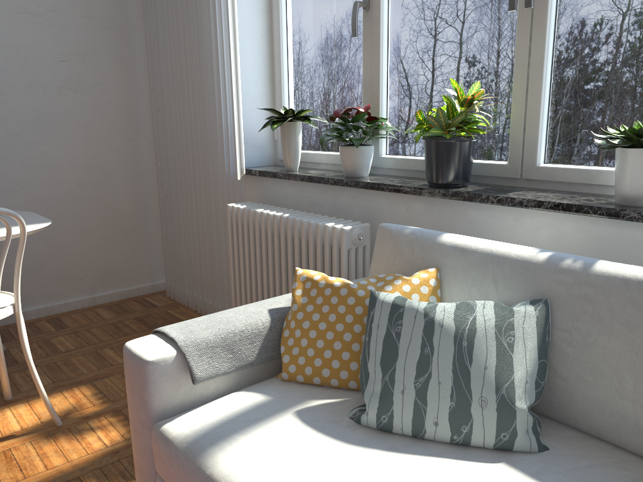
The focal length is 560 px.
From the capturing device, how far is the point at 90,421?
2.27 meters

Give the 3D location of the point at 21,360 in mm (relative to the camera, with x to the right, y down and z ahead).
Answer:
(-1541, 564, 2855)

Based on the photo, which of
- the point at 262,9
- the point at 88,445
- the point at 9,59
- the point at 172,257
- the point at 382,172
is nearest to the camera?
the point at 88,445

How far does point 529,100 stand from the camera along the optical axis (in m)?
1.93

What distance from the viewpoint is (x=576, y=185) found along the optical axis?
1866 millimetres

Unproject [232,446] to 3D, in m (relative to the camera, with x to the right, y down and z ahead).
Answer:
(-0.21, 0.46, 1.29)

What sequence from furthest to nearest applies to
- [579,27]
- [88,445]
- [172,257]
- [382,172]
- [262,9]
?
1. [172,257]
2. [262,9]
3. [382,172]
4. [88,445]
5. [579,27]

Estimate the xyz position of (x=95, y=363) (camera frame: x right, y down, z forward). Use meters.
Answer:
(-1.14, 0.57, 2.81)

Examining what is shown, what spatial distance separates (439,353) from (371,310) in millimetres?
224

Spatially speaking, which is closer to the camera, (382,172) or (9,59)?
(382,172)

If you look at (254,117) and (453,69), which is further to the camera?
(254,117)

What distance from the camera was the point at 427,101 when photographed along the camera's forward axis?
2312mm

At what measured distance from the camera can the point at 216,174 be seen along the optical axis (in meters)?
3.05

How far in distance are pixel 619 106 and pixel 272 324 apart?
1.28 m

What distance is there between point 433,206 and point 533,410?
87cm

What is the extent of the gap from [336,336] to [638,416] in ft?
2.43

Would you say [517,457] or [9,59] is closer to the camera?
[517,457]

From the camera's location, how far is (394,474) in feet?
3.80

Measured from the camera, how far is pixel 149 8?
3.35 metres

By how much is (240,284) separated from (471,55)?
4.95 feet

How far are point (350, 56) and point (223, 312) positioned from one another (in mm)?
1495

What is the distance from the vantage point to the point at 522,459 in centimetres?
120

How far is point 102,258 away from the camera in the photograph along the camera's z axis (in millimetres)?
3694
